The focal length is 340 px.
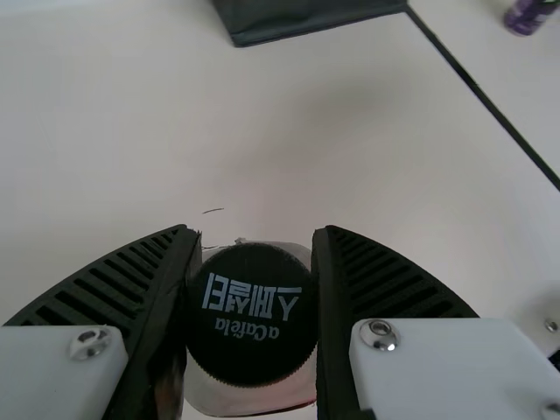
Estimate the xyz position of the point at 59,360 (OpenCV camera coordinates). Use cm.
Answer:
(-4.1, 2.9, 6.2)

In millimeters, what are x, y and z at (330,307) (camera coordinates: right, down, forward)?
(12, 25, 83)

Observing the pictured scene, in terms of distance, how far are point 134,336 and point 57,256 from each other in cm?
28.0

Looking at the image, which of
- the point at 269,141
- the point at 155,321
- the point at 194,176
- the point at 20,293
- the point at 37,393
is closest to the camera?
the point at 37,393

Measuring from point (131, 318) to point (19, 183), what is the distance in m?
0.32

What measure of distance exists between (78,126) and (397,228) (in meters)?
0.36

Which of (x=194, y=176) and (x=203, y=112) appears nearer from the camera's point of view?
(x=194, y=176)

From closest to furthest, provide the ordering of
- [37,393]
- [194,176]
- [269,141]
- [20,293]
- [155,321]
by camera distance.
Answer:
[37,393] → [155,321] → [20,293] → [194,176] → [269,141]

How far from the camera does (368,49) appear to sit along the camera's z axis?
48.2cm

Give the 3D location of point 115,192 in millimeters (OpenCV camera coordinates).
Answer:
(-160, -11, 332)

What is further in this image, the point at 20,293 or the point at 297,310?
the point at 20,293

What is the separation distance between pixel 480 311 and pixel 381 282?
1.070 feet

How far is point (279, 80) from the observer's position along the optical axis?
1.407 ft

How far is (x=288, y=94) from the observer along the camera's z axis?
1.384 feet

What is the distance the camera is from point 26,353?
0.06 meters

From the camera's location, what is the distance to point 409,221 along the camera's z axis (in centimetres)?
37.7

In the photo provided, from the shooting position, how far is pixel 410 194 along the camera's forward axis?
1.285ft

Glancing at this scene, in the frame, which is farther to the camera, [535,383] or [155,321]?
[155,321]

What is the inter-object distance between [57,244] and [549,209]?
549 millimetres

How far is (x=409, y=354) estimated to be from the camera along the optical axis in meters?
0.06

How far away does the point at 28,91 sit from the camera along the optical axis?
361 millimetres

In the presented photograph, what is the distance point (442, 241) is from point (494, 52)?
1.173 feet

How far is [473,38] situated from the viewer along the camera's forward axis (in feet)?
1.76
